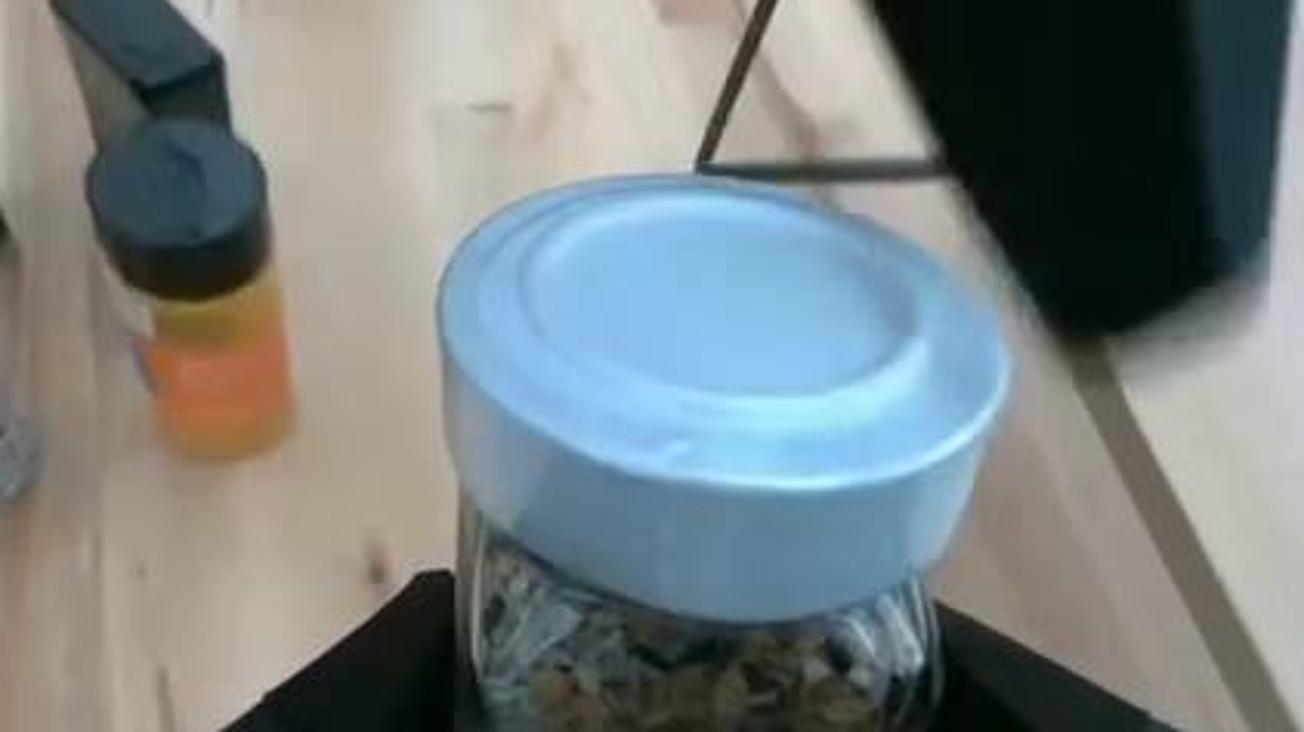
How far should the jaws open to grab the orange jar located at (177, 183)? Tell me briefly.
43 mm wide.
